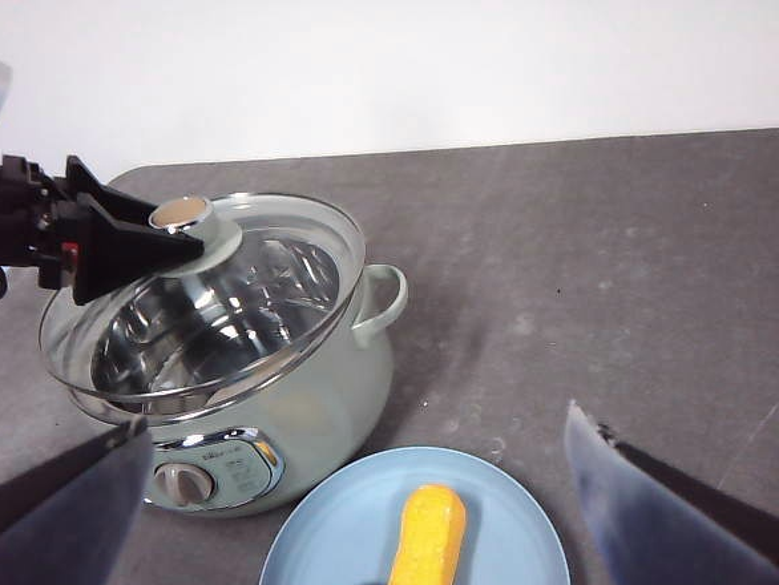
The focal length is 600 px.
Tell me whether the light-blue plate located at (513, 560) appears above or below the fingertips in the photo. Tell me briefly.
The light-blue plate located at (513, 560) appears below the fingertips in the photo.
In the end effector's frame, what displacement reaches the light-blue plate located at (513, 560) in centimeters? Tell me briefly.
9.8 cm right, 21.8 cm down and 19.3 cm forward, gripper frame.
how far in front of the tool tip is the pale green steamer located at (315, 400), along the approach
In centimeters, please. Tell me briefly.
24.8 cm from the fingertips.
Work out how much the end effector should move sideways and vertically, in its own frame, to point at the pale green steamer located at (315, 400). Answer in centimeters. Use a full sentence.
It's 3.3 cm left and 13.0 cm down in the gripper's frame.
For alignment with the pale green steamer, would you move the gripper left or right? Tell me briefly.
Going by the photo, left.
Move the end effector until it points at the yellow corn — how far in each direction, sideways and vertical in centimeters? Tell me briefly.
4.1 cm right and 19.7 cm down in the tool frame.
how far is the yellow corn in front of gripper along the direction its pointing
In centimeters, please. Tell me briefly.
That'd be 18.9 cm.
